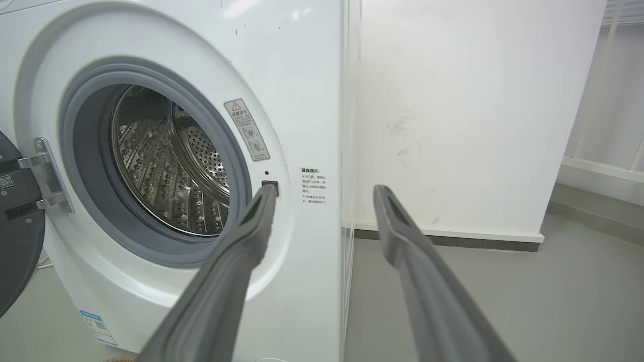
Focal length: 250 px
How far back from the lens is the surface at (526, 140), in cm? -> 76.3
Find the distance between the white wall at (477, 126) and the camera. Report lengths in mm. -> 783
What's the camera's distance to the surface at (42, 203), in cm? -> 40.1
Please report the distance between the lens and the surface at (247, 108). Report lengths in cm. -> 30.5
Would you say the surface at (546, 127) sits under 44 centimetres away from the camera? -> No
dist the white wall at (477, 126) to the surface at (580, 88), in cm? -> 28.7
